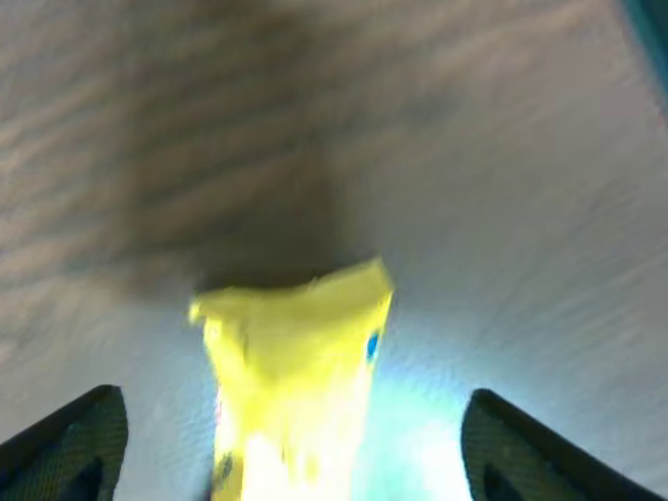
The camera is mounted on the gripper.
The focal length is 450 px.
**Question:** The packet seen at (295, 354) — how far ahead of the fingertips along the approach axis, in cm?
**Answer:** roughly 3.8cm

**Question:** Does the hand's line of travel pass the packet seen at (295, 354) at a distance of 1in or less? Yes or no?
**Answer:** yes

